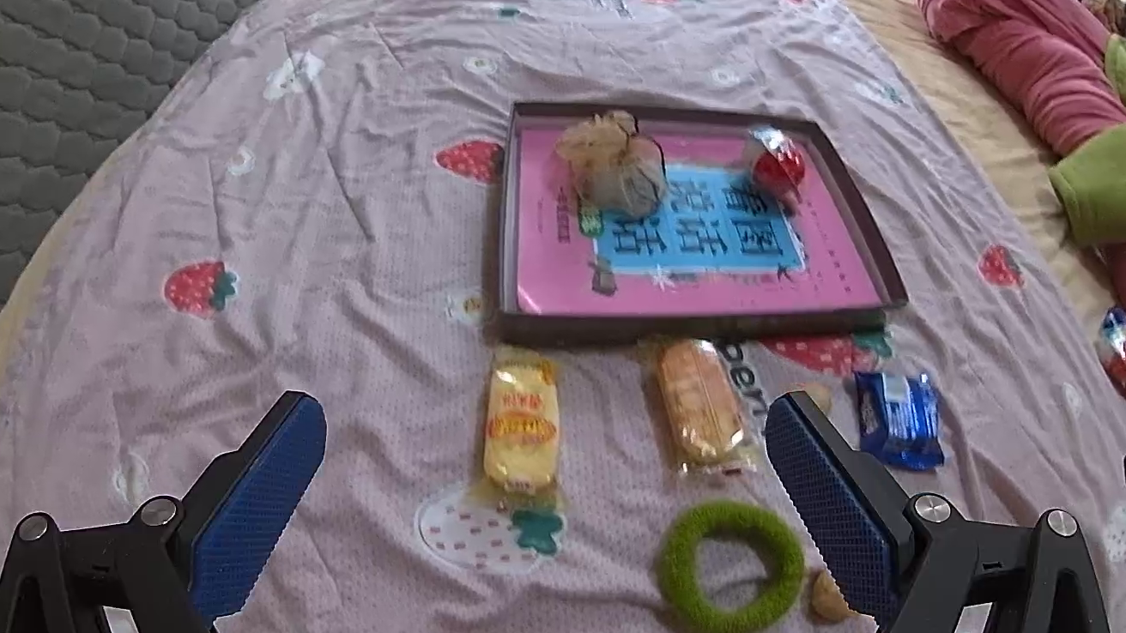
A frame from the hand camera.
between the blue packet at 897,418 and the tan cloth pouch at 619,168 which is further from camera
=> tan cloth pouch
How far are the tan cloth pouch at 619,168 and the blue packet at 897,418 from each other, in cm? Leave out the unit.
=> 27.7
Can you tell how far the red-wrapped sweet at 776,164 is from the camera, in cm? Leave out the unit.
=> 40.4
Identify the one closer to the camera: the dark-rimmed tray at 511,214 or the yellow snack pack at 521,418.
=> yellow snack pack
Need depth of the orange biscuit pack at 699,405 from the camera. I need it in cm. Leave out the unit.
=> 28.6
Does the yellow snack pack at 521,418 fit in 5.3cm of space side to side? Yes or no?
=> Yes
